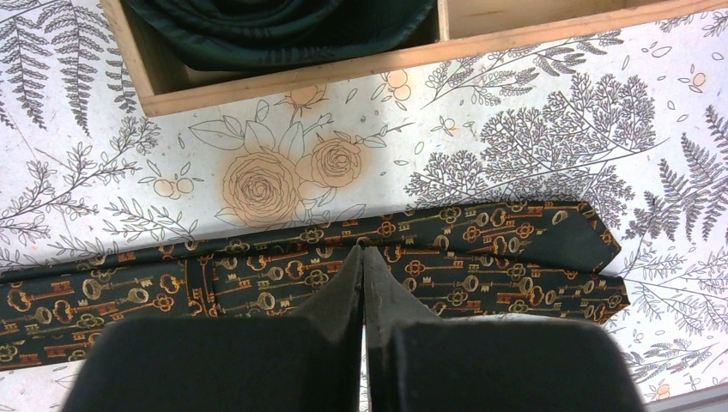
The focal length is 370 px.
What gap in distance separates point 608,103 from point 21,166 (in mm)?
303

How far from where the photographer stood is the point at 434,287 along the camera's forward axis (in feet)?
0.706

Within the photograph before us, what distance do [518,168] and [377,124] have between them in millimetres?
86

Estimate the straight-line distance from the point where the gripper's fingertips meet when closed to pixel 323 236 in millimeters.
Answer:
58

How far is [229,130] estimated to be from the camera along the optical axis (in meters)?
0.182

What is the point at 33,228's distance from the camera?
0.184 m

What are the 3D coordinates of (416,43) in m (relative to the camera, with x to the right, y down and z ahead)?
(0.018, -0.063, 0.139)

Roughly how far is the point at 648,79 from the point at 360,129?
164mm

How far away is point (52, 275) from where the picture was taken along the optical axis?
0.188 m

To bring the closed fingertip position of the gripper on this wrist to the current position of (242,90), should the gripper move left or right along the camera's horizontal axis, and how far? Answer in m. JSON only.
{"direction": "left", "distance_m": 0.043}

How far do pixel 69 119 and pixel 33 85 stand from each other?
18mm

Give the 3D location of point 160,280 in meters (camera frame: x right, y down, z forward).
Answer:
(-0.107, 0.036, 0.191)

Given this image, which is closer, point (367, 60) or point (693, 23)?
point (367, 60)

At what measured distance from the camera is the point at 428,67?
185mm

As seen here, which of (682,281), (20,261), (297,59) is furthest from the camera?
(682,281)

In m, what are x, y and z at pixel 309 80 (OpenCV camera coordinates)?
(-0.021, -0.047, 0.133)

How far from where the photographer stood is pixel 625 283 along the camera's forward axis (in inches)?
9.95

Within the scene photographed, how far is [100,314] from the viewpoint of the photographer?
0.192m

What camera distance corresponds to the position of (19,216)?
0.592ft

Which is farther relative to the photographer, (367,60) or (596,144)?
(596,144)

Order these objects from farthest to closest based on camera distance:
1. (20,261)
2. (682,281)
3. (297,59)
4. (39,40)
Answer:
(682,281) → (20,261) → (39,40) → (297,59)

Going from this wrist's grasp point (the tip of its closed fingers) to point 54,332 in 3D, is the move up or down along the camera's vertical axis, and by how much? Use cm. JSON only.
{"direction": "down", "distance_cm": 4.6}

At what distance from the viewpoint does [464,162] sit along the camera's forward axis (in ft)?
0.674

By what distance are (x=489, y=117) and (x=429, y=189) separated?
0.050 metres

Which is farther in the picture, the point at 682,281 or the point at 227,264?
the point at 682,281

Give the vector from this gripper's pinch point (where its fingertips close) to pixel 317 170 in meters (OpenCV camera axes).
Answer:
(-0.026, -0.039, 0.045)
